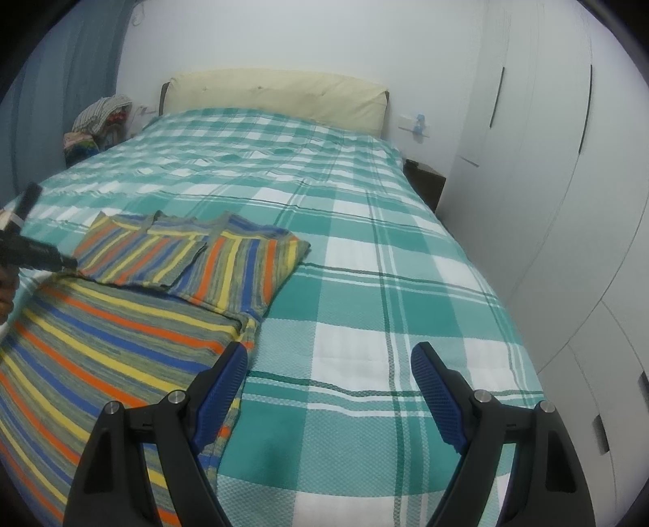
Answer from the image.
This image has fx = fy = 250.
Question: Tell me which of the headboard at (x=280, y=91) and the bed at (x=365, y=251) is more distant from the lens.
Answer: The headboard

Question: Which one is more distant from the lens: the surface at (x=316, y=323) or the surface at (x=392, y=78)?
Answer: The surface at (x=392, y=78)

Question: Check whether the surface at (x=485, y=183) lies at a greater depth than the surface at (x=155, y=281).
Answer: Yes

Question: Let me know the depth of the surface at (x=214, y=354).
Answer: 19.8 cm

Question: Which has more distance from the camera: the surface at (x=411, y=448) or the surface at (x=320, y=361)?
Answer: The surface at (x=320, y=361)

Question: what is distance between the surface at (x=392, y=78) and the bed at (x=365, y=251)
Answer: 160.2 cm

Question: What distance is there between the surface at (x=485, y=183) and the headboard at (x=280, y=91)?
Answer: 133.9 cm

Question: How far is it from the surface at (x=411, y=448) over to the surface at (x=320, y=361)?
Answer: 11.4 cm

